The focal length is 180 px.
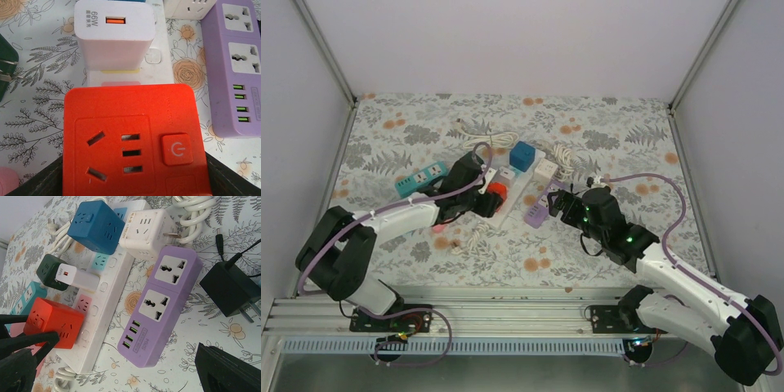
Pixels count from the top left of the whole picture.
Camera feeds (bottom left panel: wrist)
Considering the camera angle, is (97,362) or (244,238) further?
(97,362)

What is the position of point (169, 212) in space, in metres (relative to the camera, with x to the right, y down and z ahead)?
(0.062, -0.132, 0.289)

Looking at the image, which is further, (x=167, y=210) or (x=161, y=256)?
(x=167, y=210)

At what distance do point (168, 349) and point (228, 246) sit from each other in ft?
0.489

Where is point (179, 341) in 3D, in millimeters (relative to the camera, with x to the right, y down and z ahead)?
(61, 61, 227)

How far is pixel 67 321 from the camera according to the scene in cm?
25.2

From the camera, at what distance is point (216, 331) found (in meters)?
0.208

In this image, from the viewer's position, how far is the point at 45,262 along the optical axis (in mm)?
362

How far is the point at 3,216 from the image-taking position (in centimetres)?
61.8

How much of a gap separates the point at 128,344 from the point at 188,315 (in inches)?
3.42

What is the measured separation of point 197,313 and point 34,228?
61.3 cm

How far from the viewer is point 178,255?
226mm

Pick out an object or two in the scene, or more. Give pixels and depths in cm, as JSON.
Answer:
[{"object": "pink socket", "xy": [82, 304], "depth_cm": 30.3}, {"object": "purple strip", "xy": [158, 306], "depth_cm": 22.2}, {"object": "white power strip", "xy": [99, 322], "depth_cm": 27.8}]

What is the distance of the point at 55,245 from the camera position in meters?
0.415

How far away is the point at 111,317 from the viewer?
29.4 centimetres

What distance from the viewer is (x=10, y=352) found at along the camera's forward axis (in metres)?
0.189

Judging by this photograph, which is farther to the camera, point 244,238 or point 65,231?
point 65,231

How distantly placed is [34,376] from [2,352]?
0.129 m
